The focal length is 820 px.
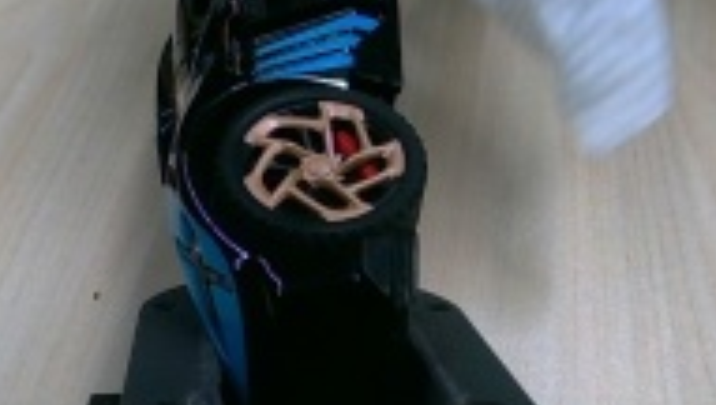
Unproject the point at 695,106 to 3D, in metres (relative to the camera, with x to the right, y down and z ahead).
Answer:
(0.074, -0.020, 0.200)

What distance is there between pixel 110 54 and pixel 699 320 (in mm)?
138

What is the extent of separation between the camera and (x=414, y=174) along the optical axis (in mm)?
73

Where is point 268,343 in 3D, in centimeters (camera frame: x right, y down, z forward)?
(-0.9, 1.3, 7.7)

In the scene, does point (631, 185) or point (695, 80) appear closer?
point (631, 185)

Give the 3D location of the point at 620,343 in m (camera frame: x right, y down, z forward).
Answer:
(0.046, 0.026, 0.154)

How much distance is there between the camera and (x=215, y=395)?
0.08 meters

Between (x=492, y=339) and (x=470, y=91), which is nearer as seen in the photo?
(x=492, y=339)

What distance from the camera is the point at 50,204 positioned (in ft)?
0.53

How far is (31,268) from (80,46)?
0.07 m

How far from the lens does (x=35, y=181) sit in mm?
163

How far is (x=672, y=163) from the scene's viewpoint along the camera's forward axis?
0.19 m

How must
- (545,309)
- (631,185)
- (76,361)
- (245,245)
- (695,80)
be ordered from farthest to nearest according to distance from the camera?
(695,80) > (631,185) > (545,309) > (76,361) > (245,245)

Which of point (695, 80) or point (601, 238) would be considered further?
point (695, 80)

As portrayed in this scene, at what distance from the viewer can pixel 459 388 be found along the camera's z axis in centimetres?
7.5

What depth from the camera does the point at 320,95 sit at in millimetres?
76

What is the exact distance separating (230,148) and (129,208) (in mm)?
96

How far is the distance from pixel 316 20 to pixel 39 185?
98mm

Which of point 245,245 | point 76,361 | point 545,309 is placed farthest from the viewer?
point 545,309

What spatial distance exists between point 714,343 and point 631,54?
0.178ft

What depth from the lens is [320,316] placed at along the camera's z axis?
0.247ft

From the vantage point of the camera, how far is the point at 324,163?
0.236 ft
